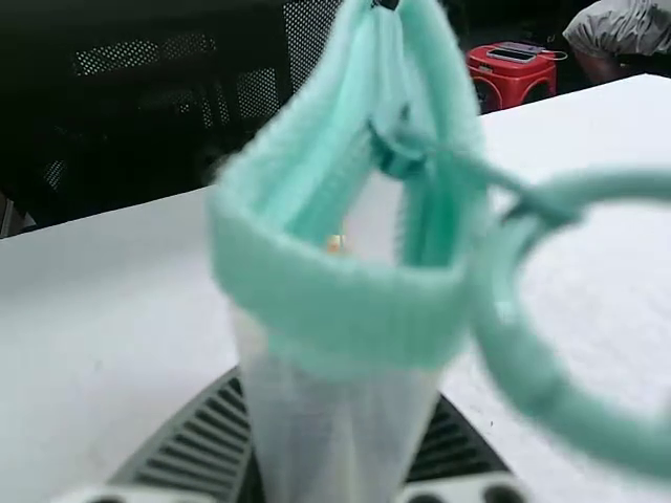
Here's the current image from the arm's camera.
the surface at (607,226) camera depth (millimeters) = 383
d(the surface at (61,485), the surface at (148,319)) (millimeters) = 115
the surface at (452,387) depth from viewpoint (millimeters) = 280
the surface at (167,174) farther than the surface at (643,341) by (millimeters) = 248
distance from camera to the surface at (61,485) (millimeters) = 246
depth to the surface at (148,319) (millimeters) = 332
